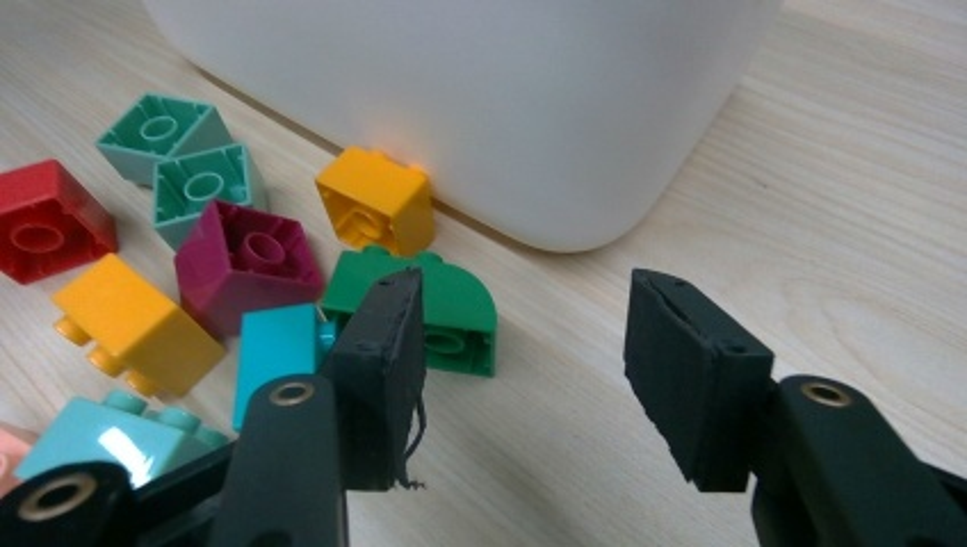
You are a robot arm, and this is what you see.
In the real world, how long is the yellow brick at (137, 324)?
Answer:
44 millimeters
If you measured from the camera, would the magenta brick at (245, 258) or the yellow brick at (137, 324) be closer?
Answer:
the yellow brick
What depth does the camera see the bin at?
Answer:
124 millimeters
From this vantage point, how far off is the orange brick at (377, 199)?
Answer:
154 millimeters
